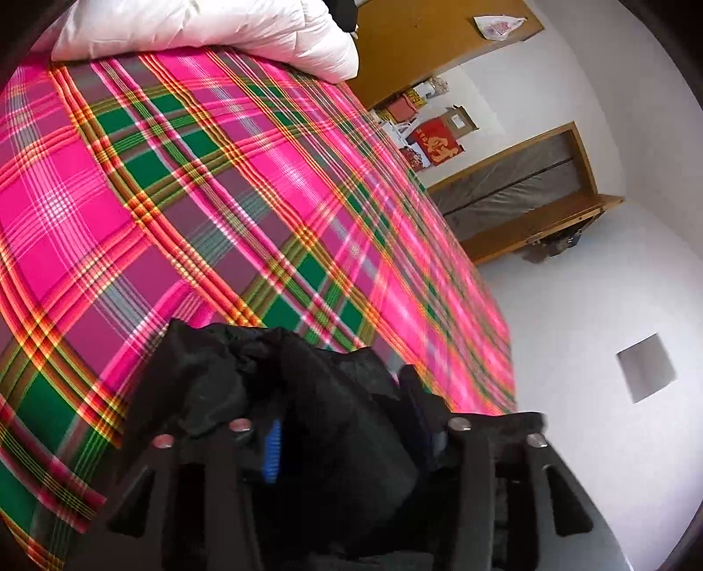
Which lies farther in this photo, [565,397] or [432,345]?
[565,397]

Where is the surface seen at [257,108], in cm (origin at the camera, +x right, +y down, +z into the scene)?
(-13.6, -29.6, 31.7)

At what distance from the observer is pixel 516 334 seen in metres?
1.71

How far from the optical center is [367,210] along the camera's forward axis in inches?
18.80

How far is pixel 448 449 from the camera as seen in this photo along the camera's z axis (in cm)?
7.1

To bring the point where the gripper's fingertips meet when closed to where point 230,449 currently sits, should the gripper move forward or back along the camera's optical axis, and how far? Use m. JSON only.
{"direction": "back", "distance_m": 0.067}

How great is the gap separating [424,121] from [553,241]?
153.2cm

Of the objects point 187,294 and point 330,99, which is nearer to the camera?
point 187,294

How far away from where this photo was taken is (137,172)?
0.524 feet

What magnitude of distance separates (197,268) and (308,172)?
0.25 m

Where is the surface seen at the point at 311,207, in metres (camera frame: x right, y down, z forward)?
(-0.047, -0.124, 0.338)

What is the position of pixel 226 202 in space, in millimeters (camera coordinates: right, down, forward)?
(-118, -98, 232)

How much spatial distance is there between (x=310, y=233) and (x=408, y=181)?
0.67 m

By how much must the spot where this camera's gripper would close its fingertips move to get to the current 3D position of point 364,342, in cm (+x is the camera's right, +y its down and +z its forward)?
(2.2, 1.5, 19.9)

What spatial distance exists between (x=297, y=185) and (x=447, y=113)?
2.33 meters

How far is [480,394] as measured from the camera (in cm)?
65.0

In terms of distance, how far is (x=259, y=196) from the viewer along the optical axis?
0.887ft

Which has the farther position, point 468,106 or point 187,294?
point 468,106

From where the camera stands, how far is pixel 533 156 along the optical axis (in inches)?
79.42

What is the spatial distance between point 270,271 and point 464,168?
2622mm

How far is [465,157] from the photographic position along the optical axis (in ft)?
6.94

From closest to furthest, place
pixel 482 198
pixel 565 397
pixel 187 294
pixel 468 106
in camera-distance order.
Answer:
pixel 187 294 < pixel 565 397 < pixel 468 106 < pixel 482 198

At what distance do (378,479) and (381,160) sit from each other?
77.9 cm

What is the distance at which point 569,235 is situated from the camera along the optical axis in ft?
5.40

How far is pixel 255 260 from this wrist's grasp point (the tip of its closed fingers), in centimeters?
16.0

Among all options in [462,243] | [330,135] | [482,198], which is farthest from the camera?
[462,243]

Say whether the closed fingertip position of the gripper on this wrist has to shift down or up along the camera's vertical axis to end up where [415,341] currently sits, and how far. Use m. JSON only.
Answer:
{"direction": "down", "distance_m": 0.031}
